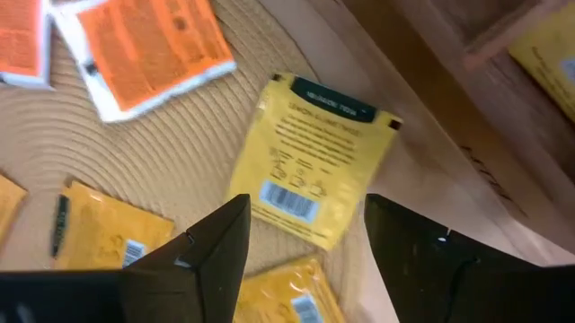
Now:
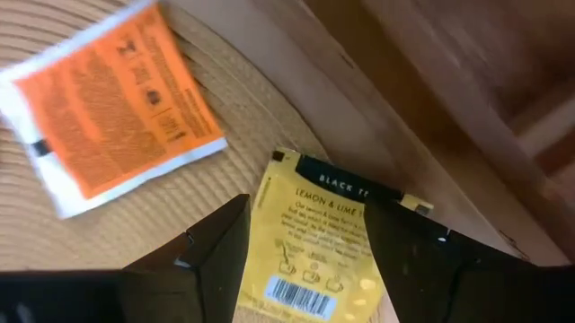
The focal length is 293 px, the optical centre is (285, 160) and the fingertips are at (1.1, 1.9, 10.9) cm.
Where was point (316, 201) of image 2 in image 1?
[305, 114]
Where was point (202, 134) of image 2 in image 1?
[217, 57]
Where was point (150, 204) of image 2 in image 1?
[171, 119]
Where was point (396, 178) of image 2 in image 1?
[372, 96]
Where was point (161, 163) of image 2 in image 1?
[182, 82]
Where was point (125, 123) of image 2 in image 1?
[157, 47]
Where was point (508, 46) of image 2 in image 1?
out of view
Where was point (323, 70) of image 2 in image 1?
[317, 8]
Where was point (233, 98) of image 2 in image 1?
[243, 30]
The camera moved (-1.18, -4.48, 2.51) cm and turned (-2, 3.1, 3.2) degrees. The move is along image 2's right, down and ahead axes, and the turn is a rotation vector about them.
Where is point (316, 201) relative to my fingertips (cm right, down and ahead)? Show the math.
In image 1: (305, 114)
Lens distortion: small
With the camera's turn undone = (305, 114) rotated by (2, -3.1, -3.2) degrees = (286, 103)
Shift in y = 103 - 201 = -98 px
Pixels from centre = 103 - 160 = -57 px
Depth = (focal length * move down - pixels from centre * move ahead) / shift = (293 * (-4.48) - (-57) * 2.51) / (-98) = (-1312.64 - (-143.07)) / (-98) = -1169.57 / (-98) = 11.9 cm
Right of the camera = (x - centre x) * depth / focal length = (316 - 285) * 11.9 / 293 = 1.3 cm
Down from the camera = (y - centre y) * depth / focal length = (201 - 160) * 11.9 / 293 = 1.7 cm
From the fingertips = (right, down, depth) - fingertips = (1.3, 1.7, 11.9) - (1.1, 1.9, 10.9) = (0.2, -0.2, 1.0) cm
Between the fingers? maybe
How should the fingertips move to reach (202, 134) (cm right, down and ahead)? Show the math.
In image 1: (217, 57)
Lens distortion: small
With the camera's turn undone = (217, 57) rotated by (2, -3.1, -3.2) degrees = (193, 48)
Shift in y = 48 - 134 = -86 px
Pixels from centre = 48 - 160 = -112 px
Depth = (focal length * move down - pixels from centre * move ahead) / shift = (293 * (-4.48) - (-112) * 2.51) / (-86) = (-1312.64 - (-281.12)) / (-86) = -1031.52 / (-86) = 12.0 cm
Right of the camera = (x - centre x) * depth / focal length = (202 - 285) * 12.0 / 293 = -3.4 cm
Down from the camera = (y - centre y) * depth / focal length = (134 - 160) * 12.0 / 293 = -1.1 cm
From the fingertips = (right, down, depth) - fingertips = (-3.4, -1.1, 12.0) - (1.1, 1.9, 10.9) = (-4.5, -3.0, 1.1) cm
Between the fingers? no
